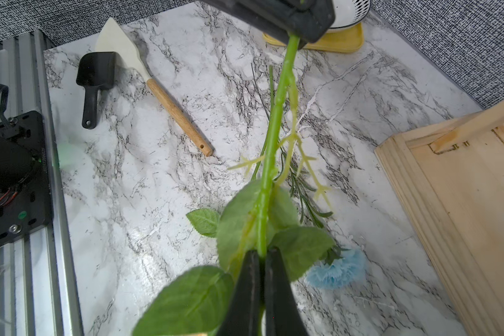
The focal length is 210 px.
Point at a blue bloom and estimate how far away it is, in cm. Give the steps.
Location: (334, 276)
Opposite edges: (310, 284), (365, 258)
Apparent size = √((365 − 310)² + (284 − 258)²) = 61 px
Actual size ≈ 7.0 cm
Depth = focal length × actual size ÷ apparent size = 210 × 7.0 ÷ 61 = 24.1 cm
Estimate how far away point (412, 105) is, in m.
0.398
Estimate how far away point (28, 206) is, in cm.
29.5
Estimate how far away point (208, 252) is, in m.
0.287
